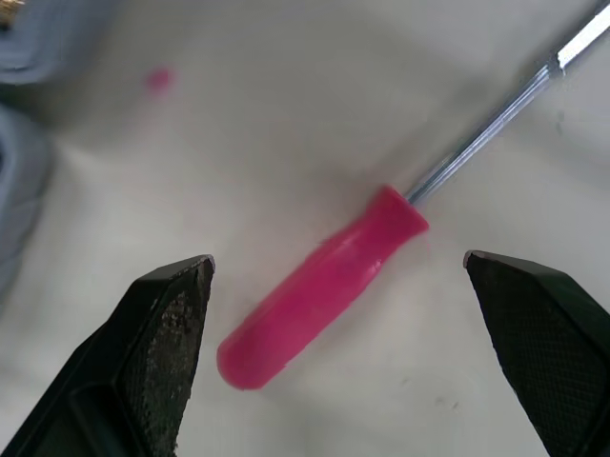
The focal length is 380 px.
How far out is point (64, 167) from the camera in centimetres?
11.9

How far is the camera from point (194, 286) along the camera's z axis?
89mm

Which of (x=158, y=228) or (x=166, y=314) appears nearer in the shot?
(x=166, y=314)

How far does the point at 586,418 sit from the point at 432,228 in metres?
0.067

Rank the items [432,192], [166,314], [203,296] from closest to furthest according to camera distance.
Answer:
[166,314]
[203,296]
[432,192]

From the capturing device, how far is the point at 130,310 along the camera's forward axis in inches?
2.60

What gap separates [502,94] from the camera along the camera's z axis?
11.0 cm

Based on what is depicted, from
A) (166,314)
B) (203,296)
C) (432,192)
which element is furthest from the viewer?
(432,192)

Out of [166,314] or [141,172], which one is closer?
[166,314]

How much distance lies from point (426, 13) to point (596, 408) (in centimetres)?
10.2

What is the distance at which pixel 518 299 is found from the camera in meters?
0.079

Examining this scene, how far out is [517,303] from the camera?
79 millimetres

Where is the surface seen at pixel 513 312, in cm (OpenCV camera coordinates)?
(4.4, 1.8, 8.1)

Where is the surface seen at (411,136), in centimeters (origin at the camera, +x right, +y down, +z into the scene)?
(3.1, -2.9, 11.5)

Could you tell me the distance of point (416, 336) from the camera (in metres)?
0.129

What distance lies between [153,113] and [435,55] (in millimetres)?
86

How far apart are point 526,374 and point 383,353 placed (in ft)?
0.197

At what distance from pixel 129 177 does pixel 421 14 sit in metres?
0.102

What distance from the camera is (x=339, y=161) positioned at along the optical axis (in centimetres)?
11.8

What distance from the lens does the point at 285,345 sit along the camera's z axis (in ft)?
0.437

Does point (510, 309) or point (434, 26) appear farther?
point (434, 26)

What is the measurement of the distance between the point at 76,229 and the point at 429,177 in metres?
0.118

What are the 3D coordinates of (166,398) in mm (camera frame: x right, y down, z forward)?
(-27, 31, 70)
